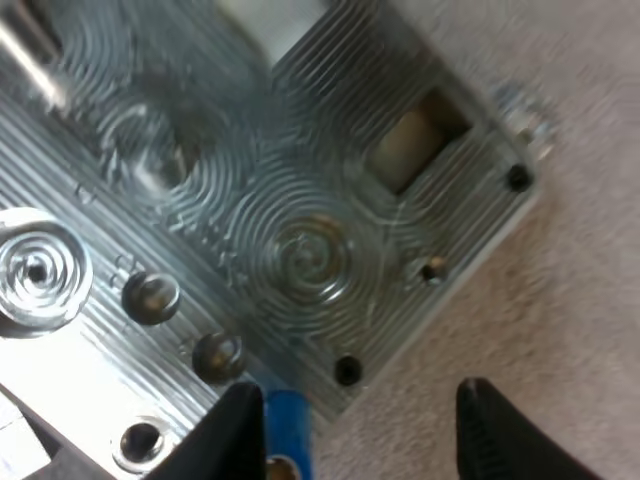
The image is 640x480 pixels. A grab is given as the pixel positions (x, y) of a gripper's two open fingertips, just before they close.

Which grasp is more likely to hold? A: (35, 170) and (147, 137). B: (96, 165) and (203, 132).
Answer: B

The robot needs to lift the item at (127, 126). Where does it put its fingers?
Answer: [[96, 184], [209, 133]]

